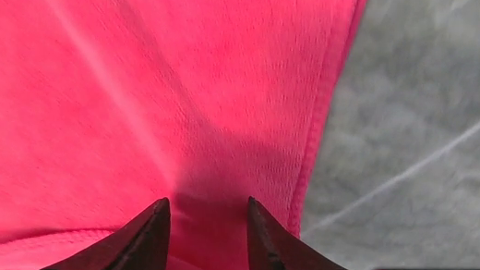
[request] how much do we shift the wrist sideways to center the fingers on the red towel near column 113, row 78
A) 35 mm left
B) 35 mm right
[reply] A) 35 mm left
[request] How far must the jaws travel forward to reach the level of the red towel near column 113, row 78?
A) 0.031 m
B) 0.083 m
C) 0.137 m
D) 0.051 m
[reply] A) 0.031 m
